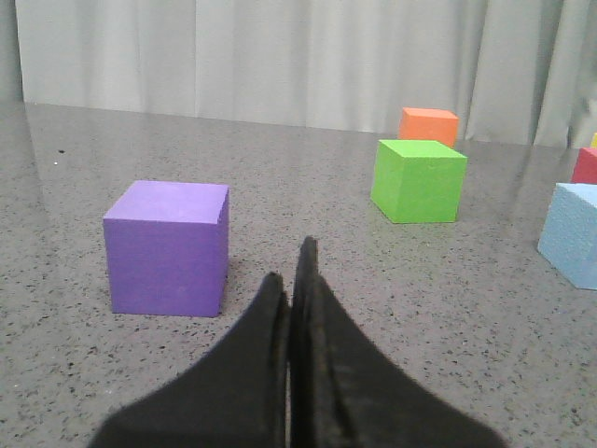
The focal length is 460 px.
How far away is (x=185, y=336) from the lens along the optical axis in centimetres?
24.6

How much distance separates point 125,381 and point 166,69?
61.3 centimetres

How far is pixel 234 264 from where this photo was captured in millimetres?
321

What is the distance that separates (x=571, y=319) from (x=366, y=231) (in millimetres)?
157

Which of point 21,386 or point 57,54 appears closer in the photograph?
point 21,386

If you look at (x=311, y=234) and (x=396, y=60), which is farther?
(x=396, y=60)

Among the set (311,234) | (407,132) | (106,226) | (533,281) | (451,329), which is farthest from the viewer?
(407,132)

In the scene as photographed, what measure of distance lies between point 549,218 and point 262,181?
0.885ft

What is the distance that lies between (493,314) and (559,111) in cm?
55.9

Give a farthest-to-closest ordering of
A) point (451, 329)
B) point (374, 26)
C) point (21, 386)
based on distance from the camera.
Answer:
point (374, 26)
point (451, 329)
point (21, 386)

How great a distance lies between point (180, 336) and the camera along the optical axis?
24.5 cm

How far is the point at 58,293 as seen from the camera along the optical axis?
275 mm

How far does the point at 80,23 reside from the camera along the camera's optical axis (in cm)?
71.9

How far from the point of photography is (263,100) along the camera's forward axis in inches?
29.22

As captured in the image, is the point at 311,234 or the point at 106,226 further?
the point at 311,234

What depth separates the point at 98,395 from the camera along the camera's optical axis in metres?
0.205

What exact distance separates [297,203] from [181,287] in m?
0.200

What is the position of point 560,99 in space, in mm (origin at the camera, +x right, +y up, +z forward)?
(402, 160, 711)

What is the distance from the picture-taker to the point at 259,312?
0.327ft

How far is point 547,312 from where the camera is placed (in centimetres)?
29.4

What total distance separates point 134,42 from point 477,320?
661mm

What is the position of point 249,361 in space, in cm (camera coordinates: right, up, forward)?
(-0.8, -2.6, 7.5)

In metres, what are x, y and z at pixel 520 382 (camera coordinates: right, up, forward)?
(0.111, -0.090, 0.232)
